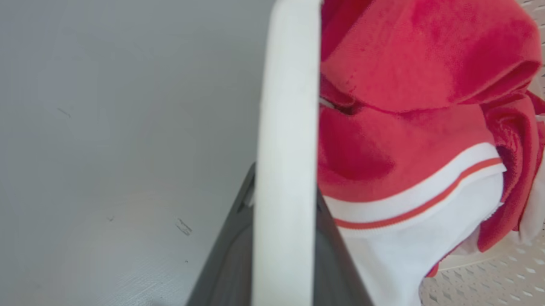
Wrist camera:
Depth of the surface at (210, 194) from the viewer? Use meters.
From where the picture was taken, the surface at (210, 194) is about 0.353m away.
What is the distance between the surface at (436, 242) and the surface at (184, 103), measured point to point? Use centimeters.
The estimated distance from the surface at (184, 103) to the surface at (436, 242) is 30.3cm.
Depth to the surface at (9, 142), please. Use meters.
From the viewpoint of this photo, the surface at (9, 142) is 0.303m away.
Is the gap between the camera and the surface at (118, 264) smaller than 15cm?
no
